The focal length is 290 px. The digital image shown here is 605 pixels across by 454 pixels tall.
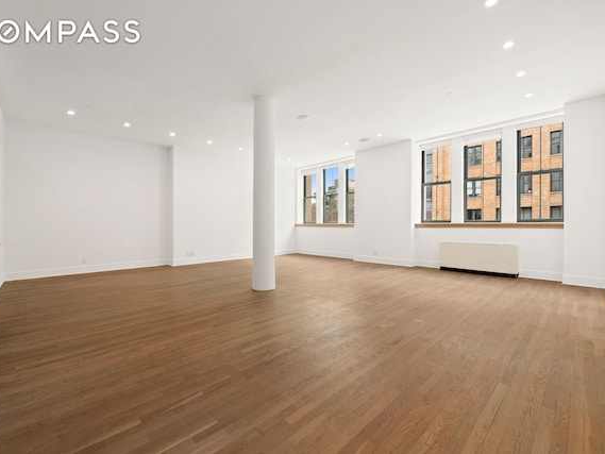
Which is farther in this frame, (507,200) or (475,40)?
(507,200)

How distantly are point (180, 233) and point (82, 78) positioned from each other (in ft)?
14.6

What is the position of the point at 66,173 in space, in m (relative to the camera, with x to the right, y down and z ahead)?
(-5.29, -1.19, 6.25)

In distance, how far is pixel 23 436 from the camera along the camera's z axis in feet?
4.69

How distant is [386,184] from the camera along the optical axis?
8057 mm

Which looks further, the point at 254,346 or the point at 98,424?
the point at 254,346

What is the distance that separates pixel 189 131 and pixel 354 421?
6.55m

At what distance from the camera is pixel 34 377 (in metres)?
2.01

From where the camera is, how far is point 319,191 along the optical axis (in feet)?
34.8

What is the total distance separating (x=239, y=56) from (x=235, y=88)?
2.93 ft

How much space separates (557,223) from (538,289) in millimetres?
1610

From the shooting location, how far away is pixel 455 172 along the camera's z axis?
7169 mm

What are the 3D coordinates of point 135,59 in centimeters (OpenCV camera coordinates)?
(-213, -214, 359)

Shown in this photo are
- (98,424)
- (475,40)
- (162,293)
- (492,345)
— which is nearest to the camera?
(98,424)

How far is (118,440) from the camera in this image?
4.65 feet

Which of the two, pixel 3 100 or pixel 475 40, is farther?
pixel 3 100

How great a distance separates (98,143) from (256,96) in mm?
4532

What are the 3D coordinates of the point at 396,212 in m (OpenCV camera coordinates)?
(2.50, -0.40, 7.89)

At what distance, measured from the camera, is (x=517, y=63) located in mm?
3903

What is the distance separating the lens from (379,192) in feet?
27.1

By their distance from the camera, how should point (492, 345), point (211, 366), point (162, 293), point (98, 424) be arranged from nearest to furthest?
point (98, 424), point (211, 366), point (492, 345), point (162, 293)

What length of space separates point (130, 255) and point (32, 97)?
388 cm

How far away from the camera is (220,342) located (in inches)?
106
